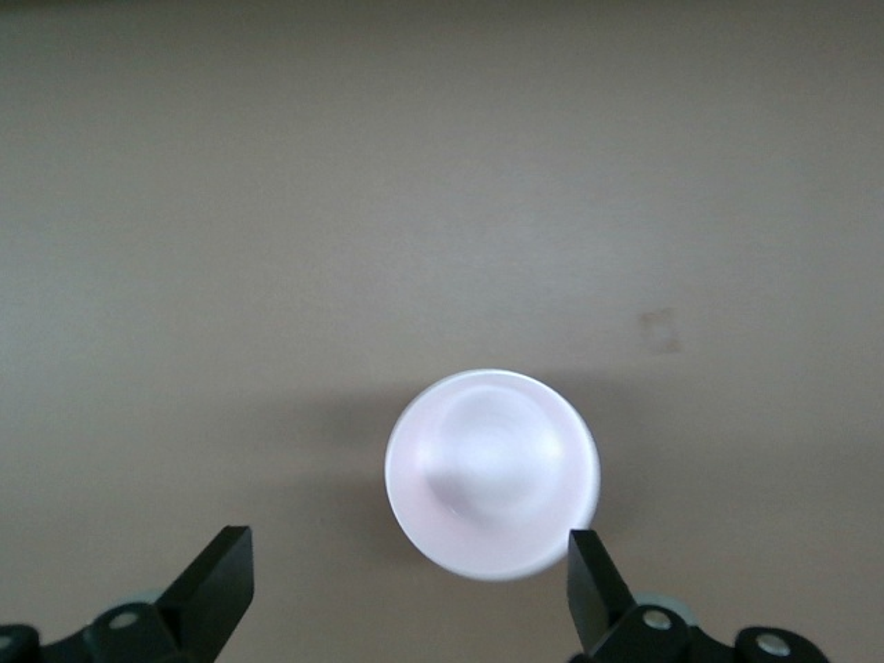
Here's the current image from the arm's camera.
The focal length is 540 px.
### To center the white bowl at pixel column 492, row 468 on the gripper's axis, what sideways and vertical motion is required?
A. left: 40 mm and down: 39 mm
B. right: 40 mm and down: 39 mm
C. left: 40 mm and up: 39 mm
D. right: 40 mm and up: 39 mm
B

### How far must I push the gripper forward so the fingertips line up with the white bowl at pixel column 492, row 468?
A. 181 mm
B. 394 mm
A

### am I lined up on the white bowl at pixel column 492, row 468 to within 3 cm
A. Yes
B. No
B

